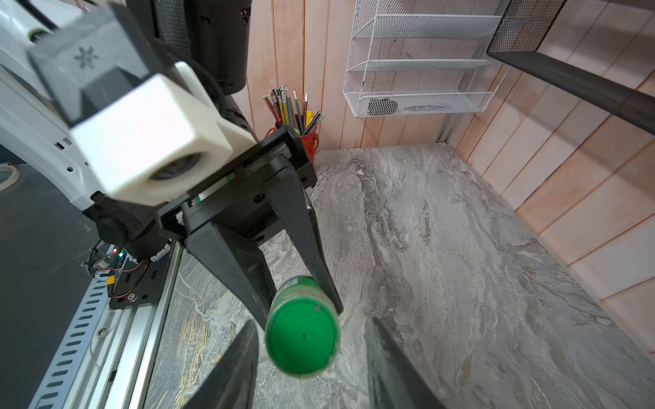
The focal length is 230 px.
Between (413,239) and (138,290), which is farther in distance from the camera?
(413,239)

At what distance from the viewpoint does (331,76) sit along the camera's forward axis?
59.1cm

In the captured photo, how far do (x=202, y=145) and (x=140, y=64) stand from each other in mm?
26

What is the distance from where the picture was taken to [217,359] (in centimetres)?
31.8

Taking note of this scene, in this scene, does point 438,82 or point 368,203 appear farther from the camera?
point 438,82

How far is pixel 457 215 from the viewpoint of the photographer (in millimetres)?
508

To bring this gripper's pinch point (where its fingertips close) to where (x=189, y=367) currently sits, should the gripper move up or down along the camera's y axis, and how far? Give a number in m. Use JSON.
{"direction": "down", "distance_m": 0.161}

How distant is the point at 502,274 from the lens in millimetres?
416

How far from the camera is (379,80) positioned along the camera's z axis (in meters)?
0.597

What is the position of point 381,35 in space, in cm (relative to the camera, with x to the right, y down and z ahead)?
(14.0, -32.3, 47.4)

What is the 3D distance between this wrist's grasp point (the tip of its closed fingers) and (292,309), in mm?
13

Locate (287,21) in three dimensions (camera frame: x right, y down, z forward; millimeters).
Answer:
(-58, -370, 503)

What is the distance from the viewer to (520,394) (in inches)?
11.87

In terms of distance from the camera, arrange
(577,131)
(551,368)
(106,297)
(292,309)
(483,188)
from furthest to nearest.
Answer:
(483,188)
(577,131)
(106,297)
(551,368)
(292,309)

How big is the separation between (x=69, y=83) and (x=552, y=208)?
0.699m

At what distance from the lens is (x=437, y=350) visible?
0.332 m

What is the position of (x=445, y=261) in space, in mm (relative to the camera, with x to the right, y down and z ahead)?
(248, 105, 431)

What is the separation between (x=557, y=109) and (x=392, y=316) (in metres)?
0.509

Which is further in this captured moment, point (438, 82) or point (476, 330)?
point (438, 82)

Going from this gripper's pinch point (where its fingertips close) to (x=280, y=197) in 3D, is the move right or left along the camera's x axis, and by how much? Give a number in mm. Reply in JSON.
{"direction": "left", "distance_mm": 20}

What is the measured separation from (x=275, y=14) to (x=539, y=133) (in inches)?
24.22

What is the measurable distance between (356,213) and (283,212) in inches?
15.24

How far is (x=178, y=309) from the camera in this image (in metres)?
0.361

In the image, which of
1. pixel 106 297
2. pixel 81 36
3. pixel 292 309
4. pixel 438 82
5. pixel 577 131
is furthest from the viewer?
pixel 438 82

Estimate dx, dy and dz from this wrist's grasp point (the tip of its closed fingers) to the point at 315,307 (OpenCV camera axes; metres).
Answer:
(0.000, -0.009, 0.000)

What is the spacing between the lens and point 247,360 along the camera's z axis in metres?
0.077

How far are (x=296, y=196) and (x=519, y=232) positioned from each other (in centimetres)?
56.4
